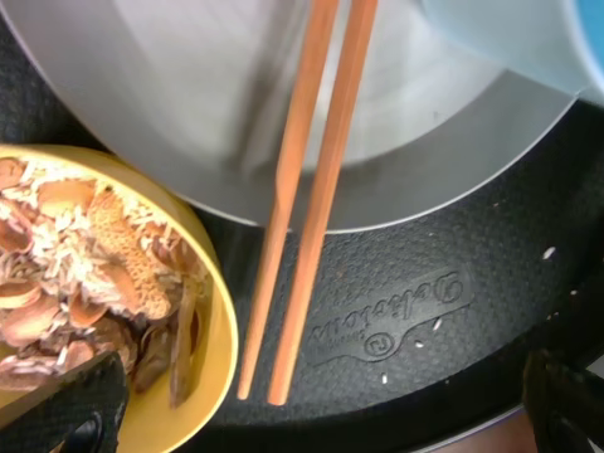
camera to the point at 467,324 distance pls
About 7.6 in.

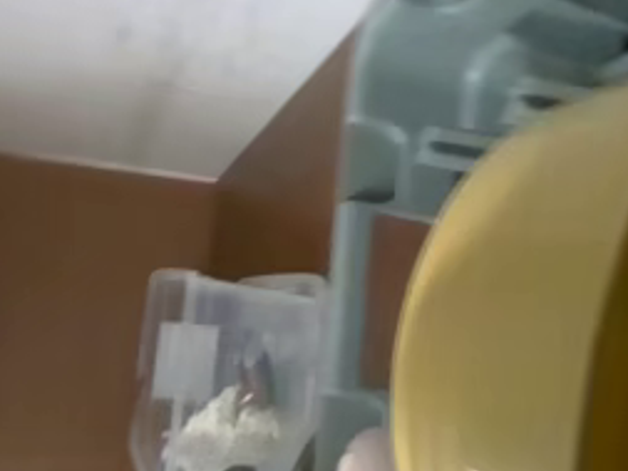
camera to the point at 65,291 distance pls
About 46.1 in.

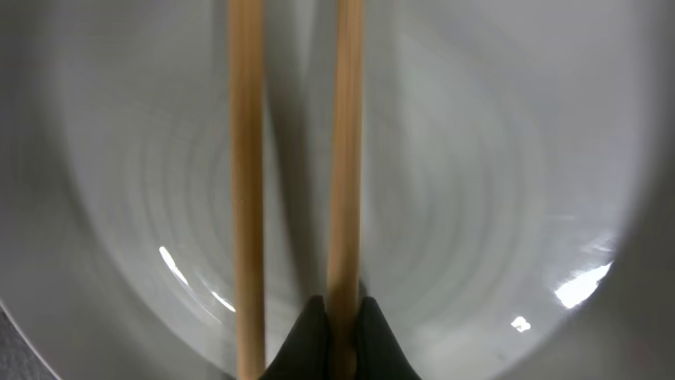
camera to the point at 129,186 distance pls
About 4.1 in.

